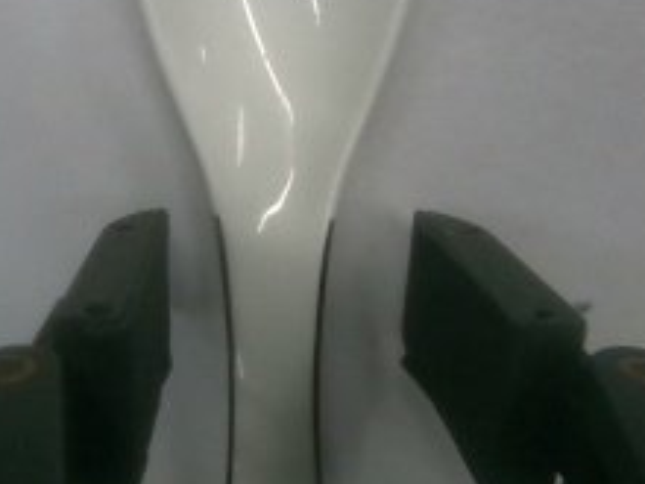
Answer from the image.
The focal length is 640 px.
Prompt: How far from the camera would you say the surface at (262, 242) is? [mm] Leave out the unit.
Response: 91

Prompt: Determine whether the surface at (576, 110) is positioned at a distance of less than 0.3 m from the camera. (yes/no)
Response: Yes

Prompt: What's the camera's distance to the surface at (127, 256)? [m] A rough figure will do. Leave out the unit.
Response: 0.08

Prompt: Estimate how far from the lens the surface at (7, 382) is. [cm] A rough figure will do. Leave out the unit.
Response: 6

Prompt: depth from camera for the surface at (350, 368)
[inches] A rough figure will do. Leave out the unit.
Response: 5

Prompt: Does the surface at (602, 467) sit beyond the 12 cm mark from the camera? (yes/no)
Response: No

